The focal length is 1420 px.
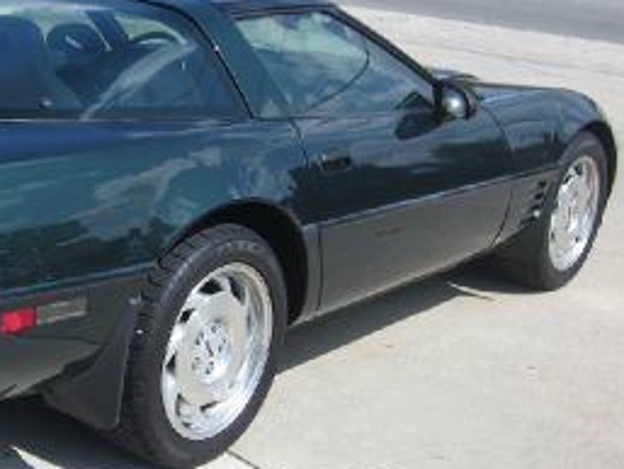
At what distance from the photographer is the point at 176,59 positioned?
167 inches

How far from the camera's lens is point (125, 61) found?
4.14 metres

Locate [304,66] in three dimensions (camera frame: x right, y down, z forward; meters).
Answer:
(-0.03, -0.55, 4.68)

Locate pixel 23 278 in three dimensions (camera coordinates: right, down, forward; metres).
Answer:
(-0.71, 0.11, 3.45)

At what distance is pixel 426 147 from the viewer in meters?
4.98

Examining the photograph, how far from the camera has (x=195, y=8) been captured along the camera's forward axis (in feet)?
14.4

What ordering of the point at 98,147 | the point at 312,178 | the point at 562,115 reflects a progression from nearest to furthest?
the point at 98,147, the point at 312,178, the point at 562,115

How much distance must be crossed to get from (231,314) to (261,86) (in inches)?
29.0

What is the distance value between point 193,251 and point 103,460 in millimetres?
692

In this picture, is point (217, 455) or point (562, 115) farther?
point (562, 115)

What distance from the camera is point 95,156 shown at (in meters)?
3.68

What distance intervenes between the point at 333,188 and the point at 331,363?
34.0 inches

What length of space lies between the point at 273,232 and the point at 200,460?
73 centimetres

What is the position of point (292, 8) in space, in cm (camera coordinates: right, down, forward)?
(-7, -76, 481)

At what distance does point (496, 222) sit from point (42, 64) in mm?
2130

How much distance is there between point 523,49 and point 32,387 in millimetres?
11227

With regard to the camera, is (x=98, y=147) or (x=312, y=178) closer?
(x=98, y=147)

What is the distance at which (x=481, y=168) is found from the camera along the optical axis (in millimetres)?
5304

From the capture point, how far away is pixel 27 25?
426 centimetres

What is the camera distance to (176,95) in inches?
164

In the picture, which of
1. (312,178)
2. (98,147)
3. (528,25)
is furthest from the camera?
(528,25)

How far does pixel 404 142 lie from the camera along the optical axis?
192 inches

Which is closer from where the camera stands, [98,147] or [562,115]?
[98,147]
